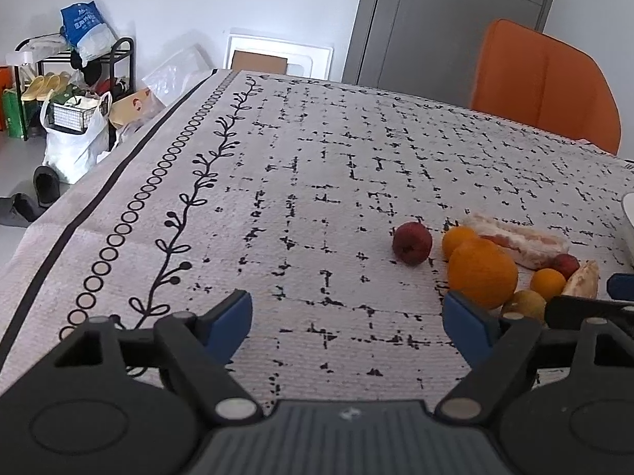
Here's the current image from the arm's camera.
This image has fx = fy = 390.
For the brown fruit at <411, 239>, the width is 2.3 cm.
The Euclidean distance from the small orange fruit at <549, 283> to the brown fruit at <411, 239> measures 9.2 cm.
